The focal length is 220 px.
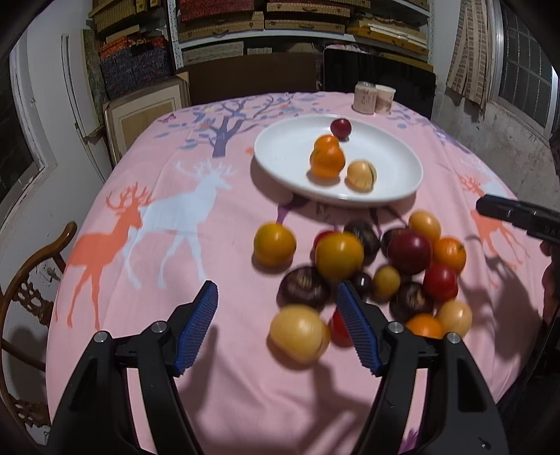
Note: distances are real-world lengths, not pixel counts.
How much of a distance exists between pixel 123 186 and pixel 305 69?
1342mm

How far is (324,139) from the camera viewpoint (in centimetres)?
28.0

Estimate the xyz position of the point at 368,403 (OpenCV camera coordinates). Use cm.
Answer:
(6.6, 12.4, 10.7)

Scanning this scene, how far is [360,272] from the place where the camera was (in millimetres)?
160

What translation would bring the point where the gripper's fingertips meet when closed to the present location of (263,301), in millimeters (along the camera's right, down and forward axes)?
(-12, 25, 44)

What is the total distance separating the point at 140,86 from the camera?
1.019 meters

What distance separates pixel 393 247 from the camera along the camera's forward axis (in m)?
0.161

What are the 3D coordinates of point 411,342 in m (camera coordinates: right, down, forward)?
(0.050, 0.041, 0.060)

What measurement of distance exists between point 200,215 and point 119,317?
0.149m

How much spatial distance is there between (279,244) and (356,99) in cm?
54.5

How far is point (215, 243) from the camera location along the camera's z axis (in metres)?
0.216

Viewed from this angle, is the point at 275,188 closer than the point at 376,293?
No

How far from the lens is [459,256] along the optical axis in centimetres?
15.5

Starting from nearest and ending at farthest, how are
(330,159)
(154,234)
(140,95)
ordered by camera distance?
(154,234) < (330,159) < (140,95)

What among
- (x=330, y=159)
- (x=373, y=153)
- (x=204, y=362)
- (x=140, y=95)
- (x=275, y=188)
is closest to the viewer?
(x=204, y=362)

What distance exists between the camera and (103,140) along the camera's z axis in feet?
3.503

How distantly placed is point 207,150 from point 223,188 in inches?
5.41

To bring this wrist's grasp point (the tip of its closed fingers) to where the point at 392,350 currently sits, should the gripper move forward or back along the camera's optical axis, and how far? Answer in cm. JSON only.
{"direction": "back", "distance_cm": 7.0}

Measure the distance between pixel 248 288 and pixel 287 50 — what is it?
1538 millimetres

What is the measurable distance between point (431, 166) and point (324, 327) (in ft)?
1.226

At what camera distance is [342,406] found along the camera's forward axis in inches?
4.27

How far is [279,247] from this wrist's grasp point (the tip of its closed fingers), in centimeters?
5.4

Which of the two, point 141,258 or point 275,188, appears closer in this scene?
point 141,258

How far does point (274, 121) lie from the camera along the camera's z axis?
1.474ft

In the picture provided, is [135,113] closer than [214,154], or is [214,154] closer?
[214,154]

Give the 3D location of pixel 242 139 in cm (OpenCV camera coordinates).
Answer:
(-6.6, -17.6, 38.4)

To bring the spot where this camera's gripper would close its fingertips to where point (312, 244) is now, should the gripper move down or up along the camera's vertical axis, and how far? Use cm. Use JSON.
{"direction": "up", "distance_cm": 2.1}
